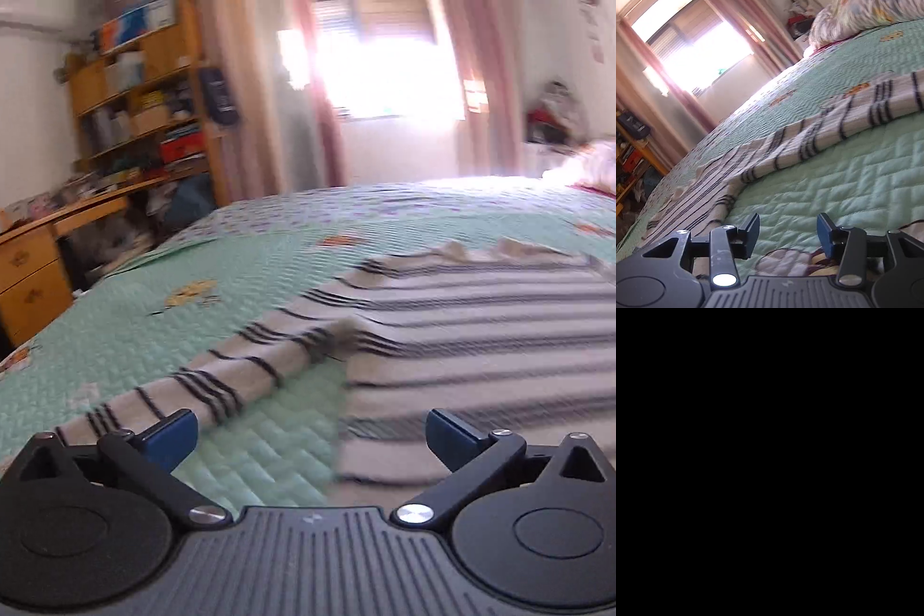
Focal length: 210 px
**Could you check if the quilt at pixel (903, 181) is closer to the camera than 0.073 meters? Yes or no?**
No.

**Could you check if point (715, 79) is closer to the camera than 5 meters? Yes or no?**
Yes.

**Could you check if point (819, 75) is closer to the camera than 1 meter? Yes or no?**
Yes.

**Could you check if point (627, 44) is closer to the camera than 1 meter? Yes or no?**
No.

**Could you check if point (620, 160) is closer to the camera than 1 meter? Yes or no?**
No.

**Could you check if point (856, 10) is closer to the camera than 2 meters? Yes or no?**
Yes.

**When you look at this photo, can you tell me which of the two, point (724, 105) or point (776, 113), is positioned farther away from the camera that took it?**
Point (724, 105), by depth.

